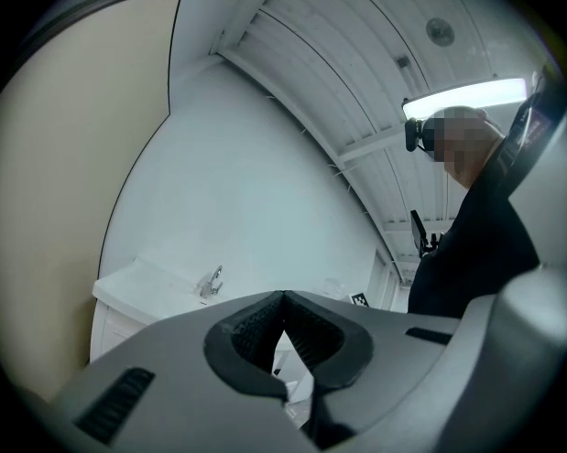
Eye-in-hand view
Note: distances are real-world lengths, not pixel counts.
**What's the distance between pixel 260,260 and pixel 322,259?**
about 0.87 m

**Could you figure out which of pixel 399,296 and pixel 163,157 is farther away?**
pixel 399,296

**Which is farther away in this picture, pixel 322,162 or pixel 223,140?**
pixel 322,162

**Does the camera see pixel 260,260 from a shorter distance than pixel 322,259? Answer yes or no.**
yes

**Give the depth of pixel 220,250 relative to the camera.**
about 1.02 m

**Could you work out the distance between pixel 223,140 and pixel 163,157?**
about 0.52 m

